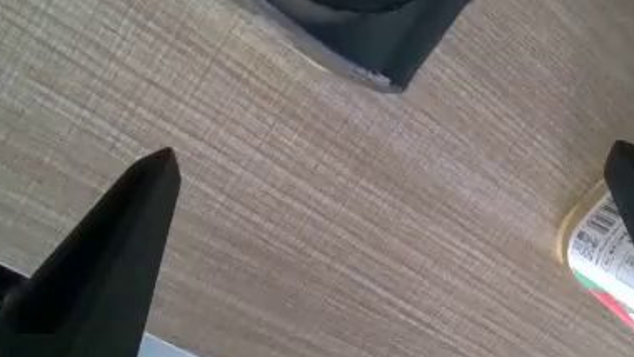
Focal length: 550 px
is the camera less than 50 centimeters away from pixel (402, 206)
Yes.
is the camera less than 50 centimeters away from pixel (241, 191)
Yes.
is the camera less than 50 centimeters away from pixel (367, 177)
Yes.
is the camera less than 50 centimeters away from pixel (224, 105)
Yes.
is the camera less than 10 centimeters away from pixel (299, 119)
No.
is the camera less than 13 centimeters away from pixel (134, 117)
No.
